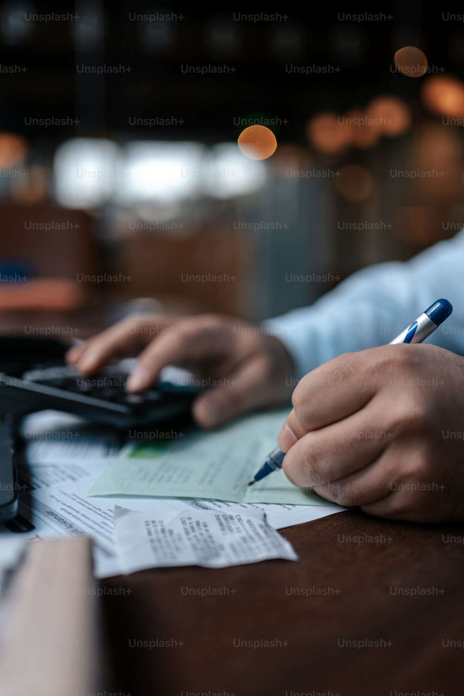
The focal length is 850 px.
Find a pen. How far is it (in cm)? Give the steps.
Pixel: (404, 337)
Endpoints: (248, 484), (450, 302)
Span in the image = √((450 - 248)² + (484 - 302)²) = 272 px
Real span ≈ 14.6 cm
Depth = focal length · real span / span in the image = 850 · 14.6 / 272 = 45.6 cm
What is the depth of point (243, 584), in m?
0.361
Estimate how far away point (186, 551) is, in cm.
38.0
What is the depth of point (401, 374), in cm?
41.9
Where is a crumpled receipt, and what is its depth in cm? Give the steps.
Pixel: (196, 538)
Endpoints: (115, 538), (291, 545)
Span in the image = √((291 - 115)² + (545 - 538)²) = 176 px
Real span ≈ 8.1 cm
Depth = focal length · real span / span in the image = 850 · 8.1 / 176 = 39.1 cm
